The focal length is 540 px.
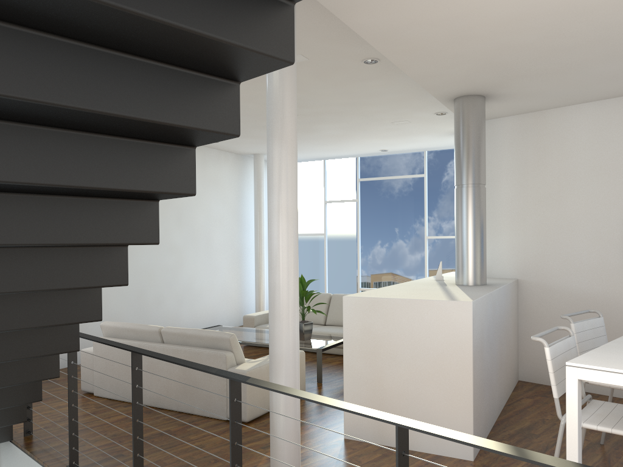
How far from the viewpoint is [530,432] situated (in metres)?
3.27

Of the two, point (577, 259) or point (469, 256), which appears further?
point (577, 259)

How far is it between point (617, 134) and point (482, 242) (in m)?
1.29

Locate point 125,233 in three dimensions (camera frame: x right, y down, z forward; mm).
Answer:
(-662, -51, 1920)

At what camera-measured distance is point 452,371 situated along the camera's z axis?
114 inches

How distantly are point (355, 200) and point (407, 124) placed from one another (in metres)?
2.33

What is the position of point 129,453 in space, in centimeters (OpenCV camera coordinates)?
(-101, 114, 299)

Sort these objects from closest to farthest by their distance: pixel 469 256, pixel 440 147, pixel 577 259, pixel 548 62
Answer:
pixel 548 62 → pixel 469 256 → pixel 577 259 → pixel 440 147

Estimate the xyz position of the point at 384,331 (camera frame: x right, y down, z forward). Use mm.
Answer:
(413, 478, 3067)

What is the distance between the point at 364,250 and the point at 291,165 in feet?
17.8

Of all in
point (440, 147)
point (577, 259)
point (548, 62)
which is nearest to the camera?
point (548, 62)

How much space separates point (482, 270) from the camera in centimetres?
385

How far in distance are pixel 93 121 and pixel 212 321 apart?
579cm

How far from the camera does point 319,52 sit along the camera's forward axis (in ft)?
11.6

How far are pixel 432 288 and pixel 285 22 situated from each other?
2503 millimetres

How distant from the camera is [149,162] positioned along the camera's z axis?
1.72 metres

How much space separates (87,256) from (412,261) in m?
5.95

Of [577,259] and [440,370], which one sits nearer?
[440,370]

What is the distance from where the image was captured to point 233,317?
742 cm

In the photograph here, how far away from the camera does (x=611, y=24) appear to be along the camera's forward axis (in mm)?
2600

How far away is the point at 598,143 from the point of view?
4028 mm

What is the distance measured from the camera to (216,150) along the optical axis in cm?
711

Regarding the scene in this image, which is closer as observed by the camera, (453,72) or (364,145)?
(453,72)
